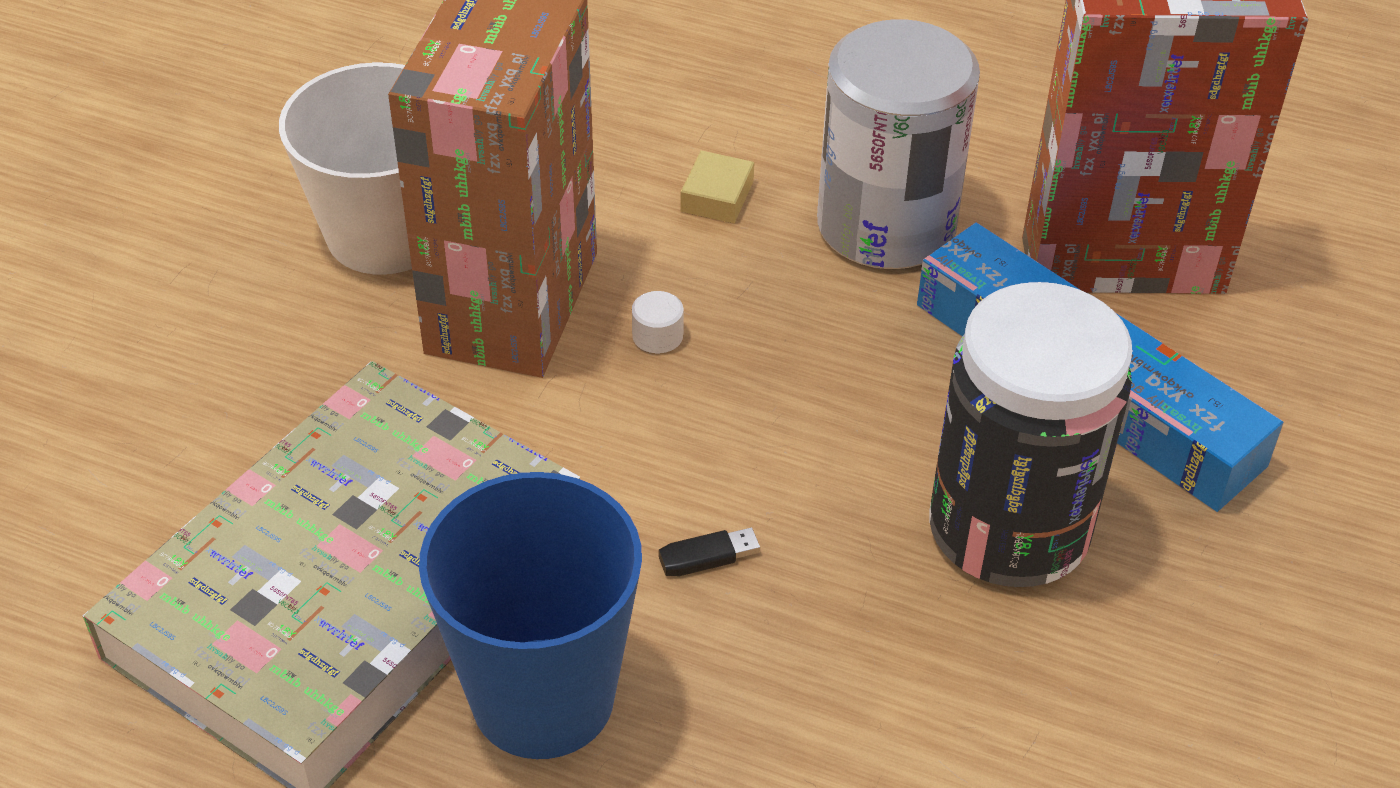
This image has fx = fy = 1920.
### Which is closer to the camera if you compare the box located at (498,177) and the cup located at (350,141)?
the box

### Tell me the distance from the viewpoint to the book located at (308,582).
81.6cm

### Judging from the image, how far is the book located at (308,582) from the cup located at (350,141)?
28.4cm

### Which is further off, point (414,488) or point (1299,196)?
point (1299,196)

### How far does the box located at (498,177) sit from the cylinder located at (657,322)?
12.8cm

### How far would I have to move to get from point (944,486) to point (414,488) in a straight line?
23.4cm

